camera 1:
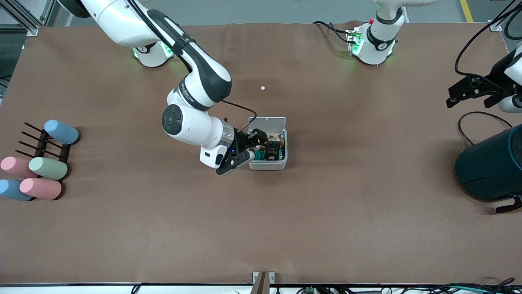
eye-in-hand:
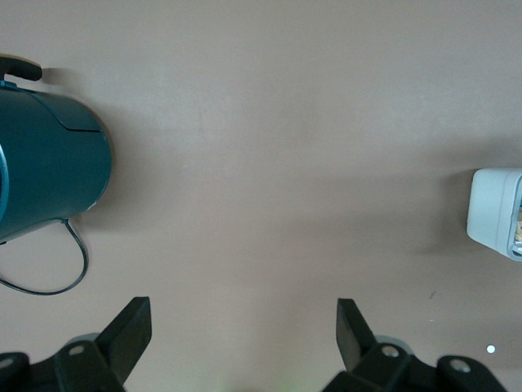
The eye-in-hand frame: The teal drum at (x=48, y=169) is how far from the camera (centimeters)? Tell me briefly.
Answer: Roughly 42.2 centimetres from the viewpoint.
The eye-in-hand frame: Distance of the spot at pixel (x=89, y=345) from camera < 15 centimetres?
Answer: yes
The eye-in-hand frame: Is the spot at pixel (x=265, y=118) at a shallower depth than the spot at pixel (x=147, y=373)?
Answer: yes
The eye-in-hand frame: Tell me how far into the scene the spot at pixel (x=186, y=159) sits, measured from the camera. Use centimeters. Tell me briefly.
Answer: Looks like 60.5 centimetres.
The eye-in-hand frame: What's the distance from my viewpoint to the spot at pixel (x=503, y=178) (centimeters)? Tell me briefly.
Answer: The camera is 53.1 centimetres from the spot at pixel (x=503, y=178).
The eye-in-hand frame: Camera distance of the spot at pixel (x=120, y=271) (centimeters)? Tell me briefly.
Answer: 64.6 centimetres or so.
